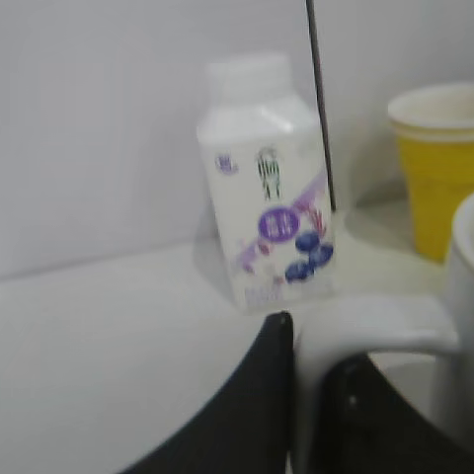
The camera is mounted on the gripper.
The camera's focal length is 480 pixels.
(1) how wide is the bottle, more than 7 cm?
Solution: no
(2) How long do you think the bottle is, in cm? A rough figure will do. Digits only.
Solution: 12
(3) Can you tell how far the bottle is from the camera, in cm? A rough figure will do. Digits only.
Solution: 21
